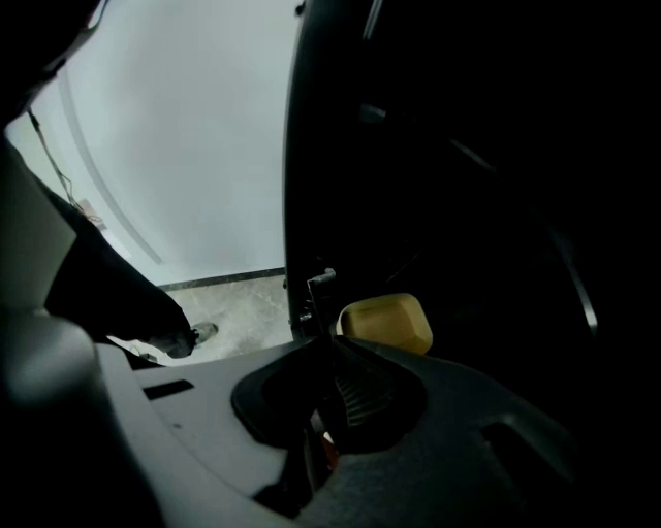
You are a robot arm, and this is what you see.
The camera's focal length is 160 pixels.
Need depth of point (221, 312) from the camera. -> about 755 millimeters
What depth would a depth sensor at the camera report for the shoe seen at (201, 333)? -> about 628 millimeters
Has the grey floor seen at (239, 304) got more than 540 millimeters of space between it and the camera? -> yes
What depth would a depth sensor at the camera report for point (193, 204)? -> about 402 millimeters
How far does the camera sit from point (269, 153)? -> about 367 millimeters
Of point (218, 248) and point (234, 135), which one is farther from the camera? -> point (218, 248)
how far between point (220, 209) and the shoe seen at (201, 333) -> about 645 millimeters
